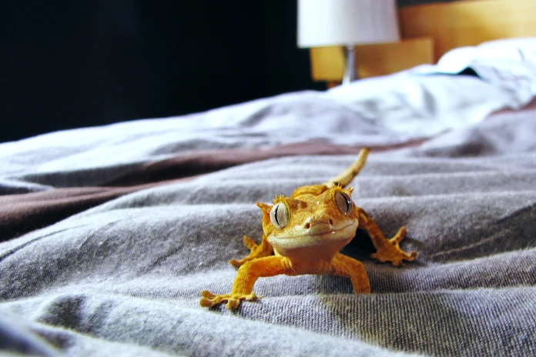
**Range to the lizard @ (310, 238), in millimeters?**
163

